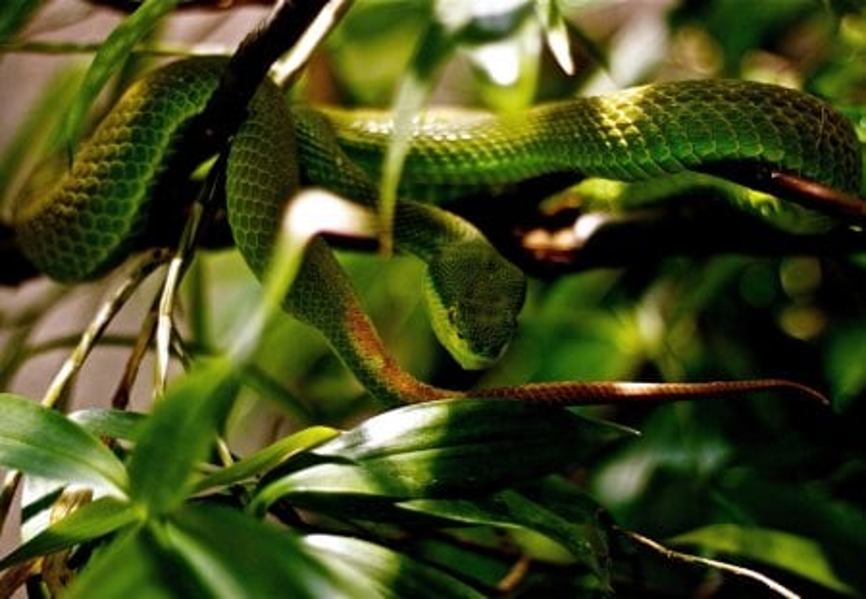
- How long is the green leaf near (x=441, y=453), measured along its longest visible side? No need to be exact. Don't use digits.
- ten centimetres
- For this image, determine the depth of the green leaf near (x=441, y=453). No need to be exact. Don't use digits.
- forty-two centimetres
